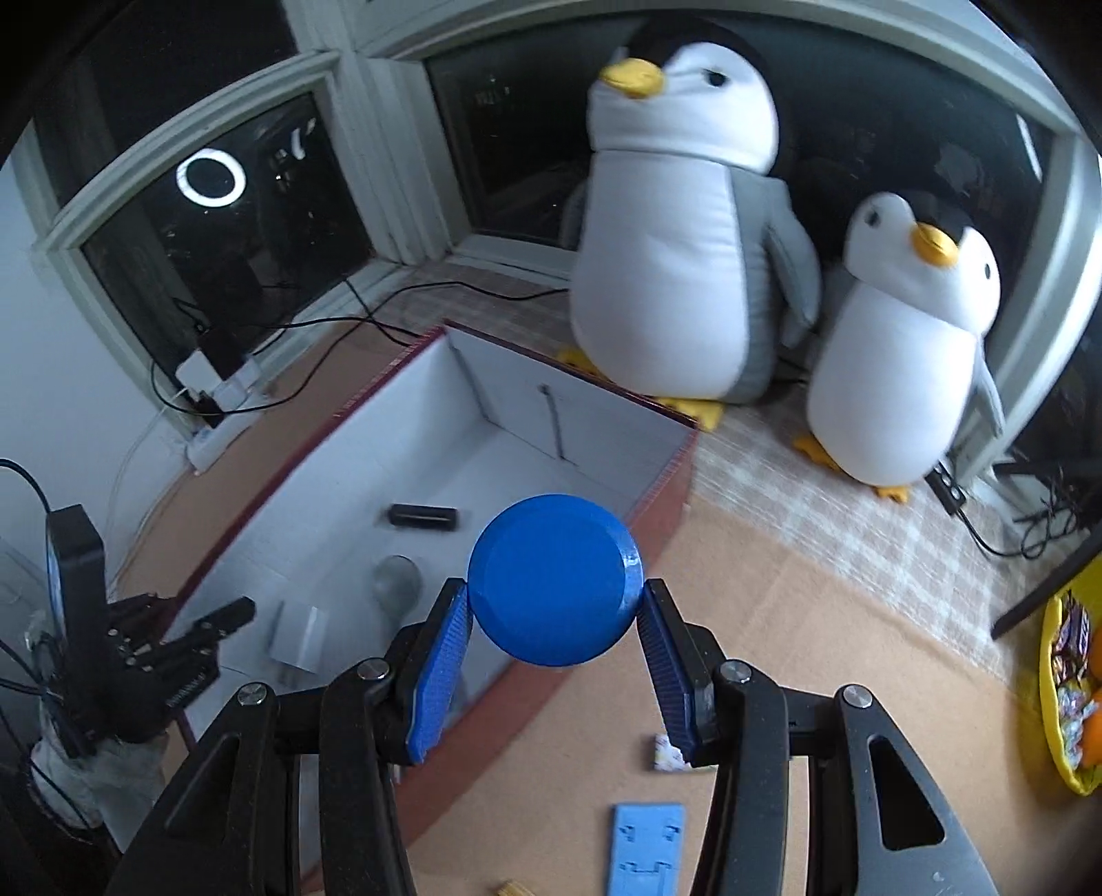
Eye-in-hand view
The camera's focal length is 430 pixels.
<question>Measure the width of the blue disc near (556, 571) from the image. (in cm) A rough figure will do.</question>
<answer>~5 cm.</answer>
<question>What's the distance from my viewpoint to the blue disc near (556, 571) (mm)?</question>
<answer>~112 mm.</answer>
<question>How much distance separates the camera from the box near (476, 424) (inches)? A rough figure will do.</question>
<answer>~14 in.</answer>
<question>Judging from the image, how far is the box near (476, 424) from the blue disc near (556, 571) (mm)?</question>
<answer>~254 mm.</answer>
